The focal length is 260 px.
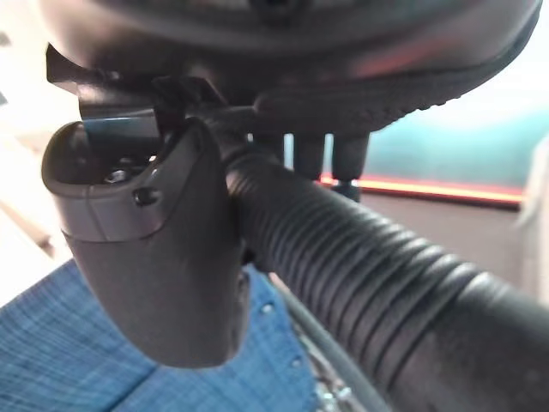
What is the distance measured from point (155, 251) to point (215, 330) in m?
0.04

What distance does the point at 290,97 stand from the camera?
0.06m

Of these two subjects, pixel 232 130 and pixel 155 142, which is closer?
pixel 155 142

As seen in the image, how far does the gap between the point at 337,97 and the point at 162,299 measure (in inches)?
2.86

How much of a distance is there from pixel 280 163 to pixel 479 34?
6.6 cm

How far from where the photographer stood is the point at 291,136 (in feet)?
0.34

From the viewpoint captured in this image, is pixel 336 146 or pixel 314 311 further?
pixel 336 146

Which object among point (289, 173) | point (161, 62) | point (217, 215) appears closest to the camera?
point (161, 62)

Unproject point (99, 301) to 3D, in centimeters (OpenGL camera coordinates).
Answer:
(-5.2, -2.6, -7.8)

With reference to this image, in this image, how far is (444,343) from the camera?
0.187 feet

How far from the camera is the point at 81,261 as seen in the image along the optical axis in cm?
7.1

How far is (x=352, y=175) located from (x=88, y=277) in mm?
114

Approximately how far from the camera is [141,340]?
8.4 cm

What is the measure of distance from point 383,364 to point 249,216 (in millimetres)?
59

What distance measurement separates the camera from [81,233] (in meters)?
0.07

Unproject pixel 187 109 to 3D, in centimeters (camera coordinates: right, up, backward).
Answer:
(-2.4, 2.9, -7.1)

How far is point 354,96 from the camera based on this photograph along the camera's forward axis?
61 mm

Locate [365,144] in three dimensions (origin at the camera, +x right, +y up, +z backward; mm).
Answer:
(42, 32, -117)

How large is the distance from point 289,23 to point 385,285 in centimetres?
6.4

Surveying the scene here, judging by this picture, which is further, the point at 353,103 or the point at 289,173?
the point at 289,173

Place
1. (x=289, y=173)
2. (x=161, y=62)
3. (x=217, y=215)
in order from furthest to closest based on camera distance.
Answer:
(x=289, y=173)
(x=217, y=215)
(x=161, y=62)

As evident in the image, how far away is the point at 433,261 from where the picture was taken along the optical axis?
67 millimetres

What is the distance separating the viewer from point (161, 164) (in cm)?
6.1
